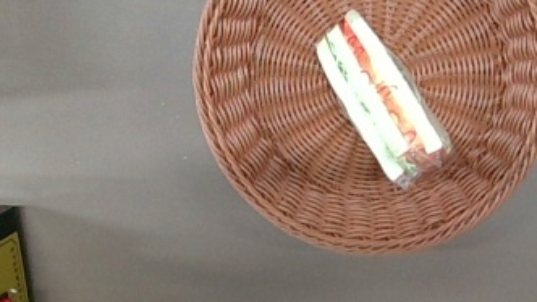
Judged by actual dimensions rather than image size, the smaller of the sandwich and the basket @ (251, 141) is the sandwich.
With respect to the basket @ (251, 141), the sandwich is positioned to the right in the frame.
